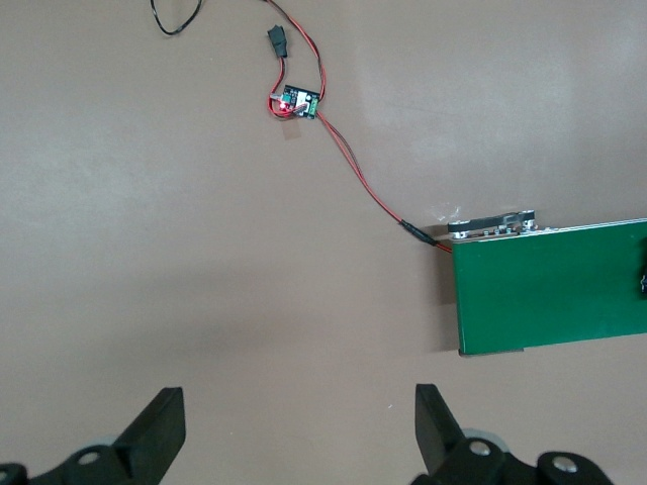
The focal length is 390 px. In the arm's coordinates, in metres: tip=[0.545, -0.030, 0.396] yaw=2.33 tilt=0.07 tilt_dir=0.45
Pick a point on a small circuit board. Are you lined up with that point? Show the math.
Small circuit board: pixel (295, 101)
Going straight down, the gripper lands at: (325, 246)
Error right in the picture ≈ -0.036 m
Error up in the picture ≈ 0.201 m
Picture right, in the arm's axes = (cos(yaw), sin(yaw)) = (cos(2.33), sin(2.33)) = (-0.688, 0.725)
Picture up, in the arm's axes = (-sin(yaw), cos(yaw)) = (-0.725, -0.688)
Move = error right · picture right + error up · picture up = -0.036 · (-0.688, 0.725) + 0.201 · (-0.725, -0.688) = (-0.121, -0.164) m
Goal = tip + move = (0.545, -0.030) + (-0.121, -0.164) = (0.424, -0.194) m
Length of the move = √((-0.121)² + (-0.164)²) = 0.204 m
Lined up (within 0.02 m)? 0.204 ≥ 0.02, so no
